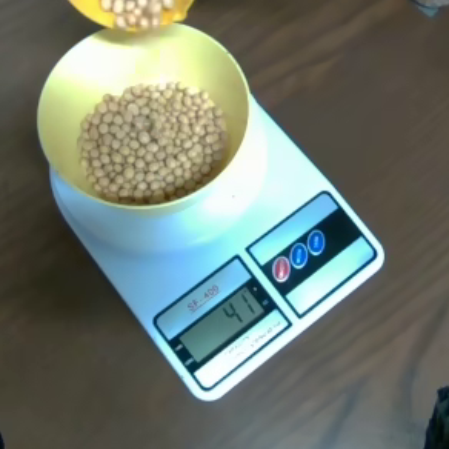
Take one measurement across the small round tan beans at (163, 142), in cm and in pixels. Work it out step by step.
Real span ≈ 9.2 cm
Edge pixels: (77, 147), (226, 139)
Span in the image = sqrt((226 - 77)^2 + (147 - 139)^2) = 149 px
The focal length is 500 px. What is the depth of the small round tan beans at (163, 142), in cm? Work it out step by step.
Distance = focal length * real span / span in the image = 500 * 9.2 / 149 = 30.9 cm
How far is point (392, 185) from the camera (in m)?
0.352
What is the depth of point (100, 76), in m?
0.305
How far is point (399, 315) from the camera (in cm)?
32.5
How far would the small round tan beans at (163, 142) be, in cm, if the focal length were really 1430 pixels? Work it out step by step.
Distance = focal length * real span / span in the image = 1430 * 9.2 / 149 = 88.3 cm
